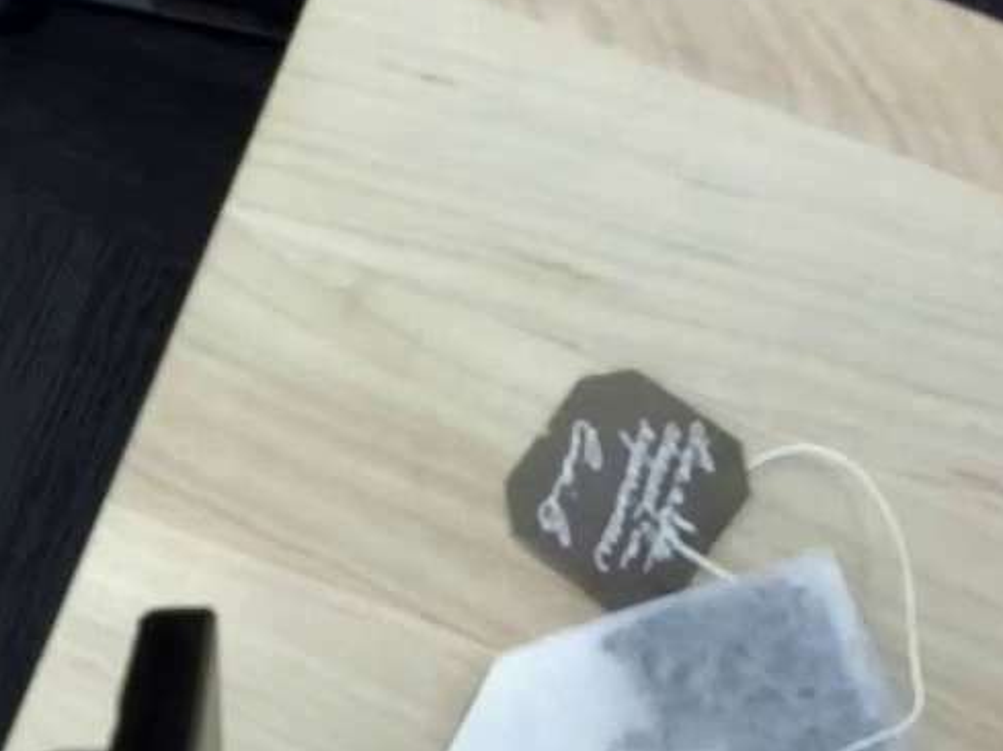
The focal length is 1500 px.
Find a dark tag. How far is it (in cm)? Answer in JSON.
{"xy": [626, 485], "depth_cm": 20.2}
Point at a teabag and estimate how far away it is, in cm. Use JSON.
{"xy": [661, 710], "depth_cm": 19.6}
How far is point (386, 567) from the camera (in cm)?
20.2
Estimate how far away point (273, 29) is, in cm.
105.0
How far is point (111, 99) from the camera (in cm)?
108.4
